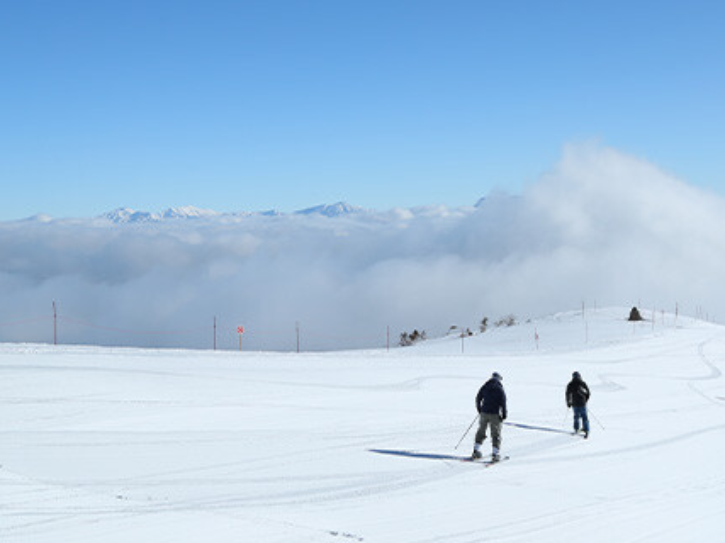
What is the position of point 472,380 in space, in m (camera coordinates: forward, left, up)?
(32.58, -4.84, -4.78)

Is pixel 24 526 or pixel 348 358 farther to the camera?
pixel 348 358

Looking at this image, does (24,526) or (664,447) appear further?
(664,447)

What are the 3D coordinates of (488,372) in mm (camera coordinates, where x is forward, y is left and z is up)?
(35948, -6084, -4874)

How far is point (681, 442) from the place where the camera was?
20600 mm

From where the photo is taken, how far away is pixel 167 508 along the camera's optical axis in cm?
1275

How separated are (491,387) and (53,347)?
996 inches

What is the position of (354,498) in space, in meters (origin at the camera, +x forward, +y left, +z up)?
(13.68, 0.13, -4.10)

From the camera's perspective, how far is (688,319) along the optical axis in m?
71.6

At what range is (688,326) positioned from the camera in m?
66.4

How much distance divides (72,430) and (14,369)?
28.3ft

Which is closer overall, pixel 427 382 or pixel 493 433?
pixel 493 433

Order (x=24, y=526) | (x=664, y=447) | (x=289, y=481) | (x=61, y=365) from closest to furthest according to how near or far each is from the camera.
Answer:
(x=24, y=526) < (x=289, y=481) < (x=664, y=447) < (x=61, y=365)

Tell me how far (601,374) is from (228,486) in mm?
26743

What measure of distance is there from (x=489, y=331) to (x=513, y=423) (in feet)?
148

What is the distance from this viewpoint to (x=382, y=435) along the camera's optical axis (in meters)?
20.2

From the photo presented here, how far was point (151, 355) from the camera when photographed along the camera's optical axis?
34671mm

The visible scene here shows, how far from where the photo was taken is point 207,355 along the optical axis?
3653 centimetres

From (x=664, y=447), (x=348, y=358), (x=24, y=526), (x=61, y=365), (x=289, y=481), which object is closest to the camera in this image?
(x=24, y=526)

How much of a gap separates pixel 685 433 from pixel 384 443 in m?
9.63

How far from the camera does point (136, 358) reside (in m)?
32.8

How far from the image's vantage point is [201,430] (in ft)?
67.0

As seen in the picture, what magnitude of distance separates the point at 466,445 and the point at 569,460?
9.08ft
